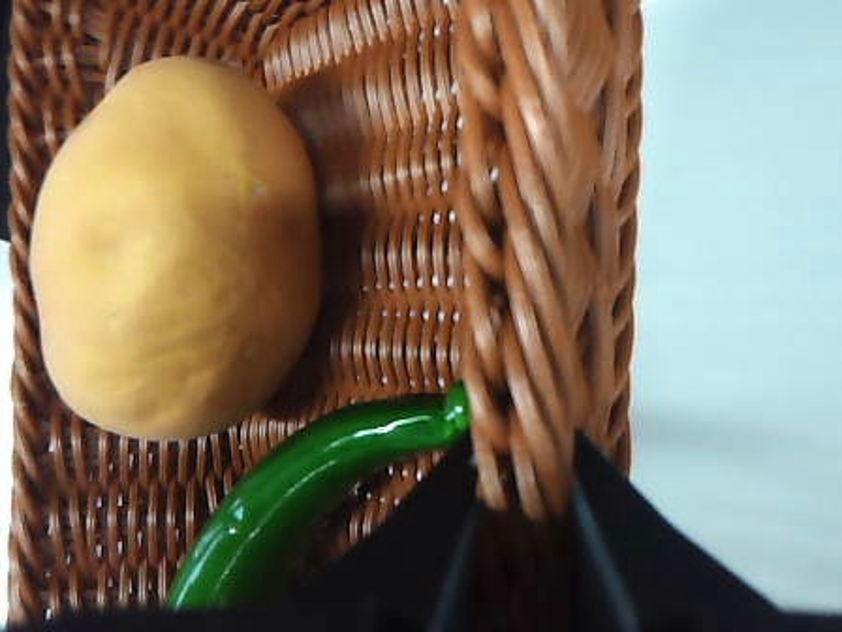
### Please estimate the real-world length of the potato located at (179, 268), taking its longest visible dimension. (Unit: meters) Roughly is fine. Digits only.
0.09

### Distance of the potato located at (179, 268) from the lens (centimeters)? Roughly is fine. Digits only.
18

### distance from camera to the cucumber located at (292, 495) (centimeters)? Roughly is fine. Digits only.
17

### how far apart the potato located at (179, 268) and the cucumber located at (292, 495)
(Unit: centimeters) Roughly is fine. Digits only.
5

